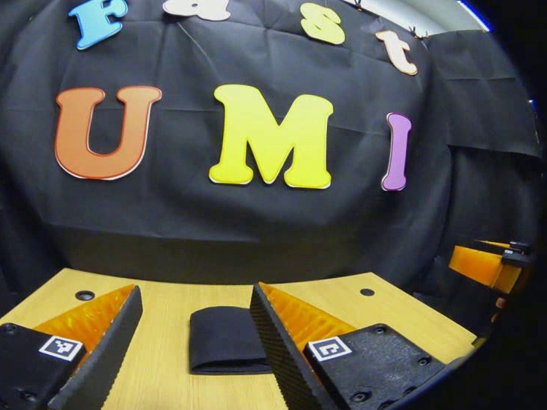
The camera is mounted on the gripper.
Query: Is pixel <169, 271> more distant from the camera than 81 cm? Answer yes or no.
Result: no
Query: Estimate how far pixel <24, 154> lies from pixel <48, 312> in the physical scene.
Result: 49.3 cm
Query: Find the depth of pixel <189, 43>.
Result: 49.6 cm
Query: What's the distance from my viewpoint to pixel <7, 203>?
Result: 35.8 cm
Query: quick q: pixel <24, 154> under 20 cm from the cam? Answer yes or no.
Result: no
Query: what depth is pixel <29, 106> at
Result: 34.1 cm
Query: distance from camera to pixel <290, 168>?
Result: 63.2 cm
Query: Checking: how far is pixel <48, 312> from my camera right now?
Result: 31.1 cm
